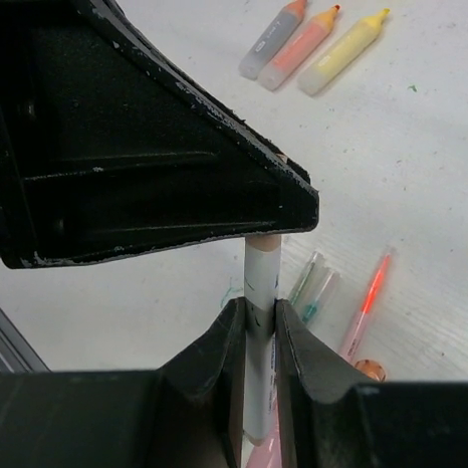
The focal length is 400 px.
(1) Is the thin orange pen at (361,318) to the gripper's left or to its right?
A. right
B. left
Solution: A
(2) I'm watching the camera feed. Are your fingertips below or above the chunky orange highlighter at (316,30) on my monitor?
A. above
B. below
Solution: B
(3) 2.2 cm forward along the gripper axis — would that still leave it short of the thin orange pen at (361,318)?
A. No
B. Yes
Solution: B
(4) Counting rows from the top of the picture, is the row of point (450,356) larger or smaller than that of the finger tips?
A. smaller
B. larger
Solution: B
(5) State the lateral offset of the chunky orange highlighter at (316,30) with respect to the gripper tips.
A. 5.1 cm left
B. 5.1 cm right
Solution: B
